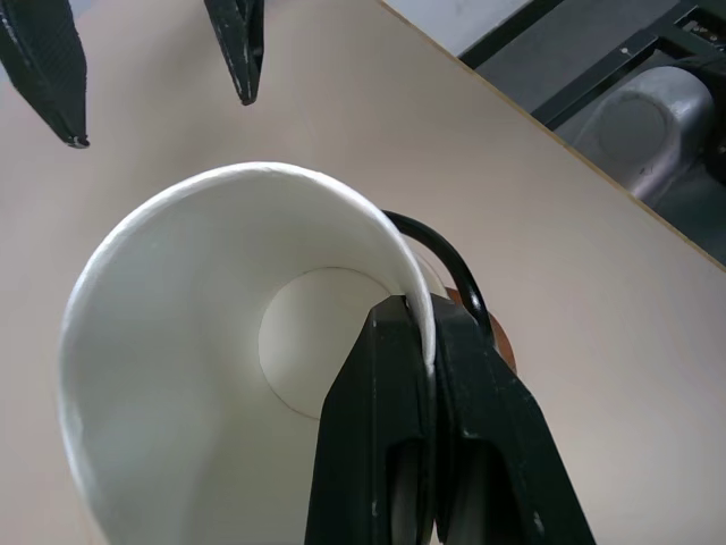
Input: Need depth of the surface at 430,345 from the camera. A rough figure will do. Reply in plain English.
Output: I'd say 7 centimeters.
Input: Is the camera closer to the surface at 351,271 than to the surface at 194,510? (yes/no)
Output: No
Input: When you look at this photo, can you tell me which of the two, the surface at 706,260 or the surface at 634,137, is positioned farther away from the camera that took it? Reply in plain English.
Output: The more distant is the surface at 634,137.
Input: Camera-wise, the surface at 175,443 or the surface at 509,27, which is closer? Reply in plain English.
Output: The surface at 175,443, it seems.
